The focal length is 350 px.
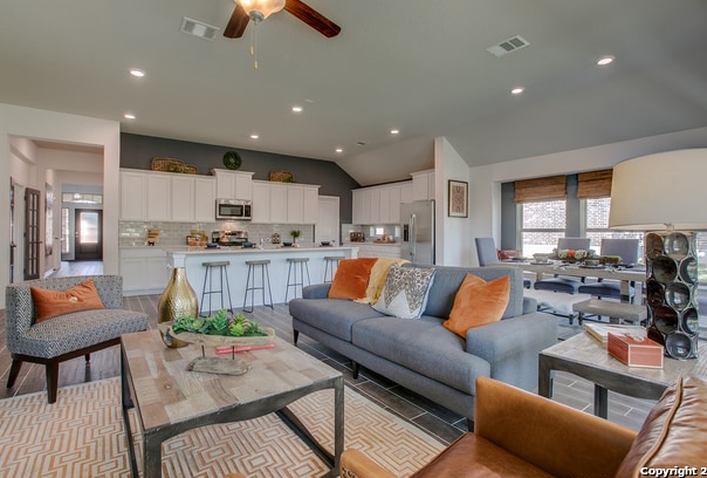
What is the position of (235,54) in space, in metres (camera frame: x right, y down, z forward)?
(-1.22, -1.91, 3.69)

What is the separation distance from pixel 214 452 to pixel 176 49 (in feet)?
11.9

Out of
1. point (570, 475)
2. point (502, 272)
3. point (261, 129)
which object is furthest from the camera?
point (261, 129)

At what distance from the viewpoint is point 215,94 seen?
15.7ft

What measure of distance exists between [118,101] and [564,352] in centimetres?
598

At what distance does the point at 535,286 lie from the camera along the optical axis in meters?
5.24

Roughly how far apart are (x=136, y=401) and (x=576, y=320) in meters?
5.04

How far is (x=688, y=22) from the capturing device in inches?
121

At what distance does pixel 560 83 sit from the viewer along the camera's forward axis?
4.38 metres

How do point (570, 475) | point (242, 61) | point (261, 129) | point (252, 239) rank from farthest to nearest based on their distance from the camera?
point (252, 239)
point (261, 129)
point (242, 61)
point (570, 475)

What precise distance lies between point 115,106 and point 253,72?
2.56 meters

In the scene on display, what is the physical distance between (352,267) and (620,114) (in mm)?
4259

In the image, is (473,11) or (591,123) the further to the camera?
(591,123)

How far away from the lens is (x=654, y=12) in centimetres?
292

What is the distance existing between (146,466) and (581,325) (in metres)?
4.60

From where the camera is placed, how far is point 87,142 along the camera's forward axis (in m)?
5.77

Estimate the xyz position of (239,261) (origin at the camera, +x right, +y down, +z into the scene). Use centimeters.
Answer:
(-175, 35, 548)

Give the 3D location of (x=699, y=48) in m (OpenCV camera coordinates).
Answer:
(3.49, -1.92, 3.53)

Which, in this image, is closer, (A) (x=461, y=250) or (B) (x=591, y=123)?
(B) (x=591, y=123)

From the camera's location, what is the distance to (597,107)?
4777mm

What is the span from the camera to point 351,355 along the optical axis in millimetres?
2847

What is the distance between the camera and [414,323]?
2.63 meters

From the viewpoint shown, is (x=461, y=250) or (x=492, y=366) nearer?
(x=492, y=366)
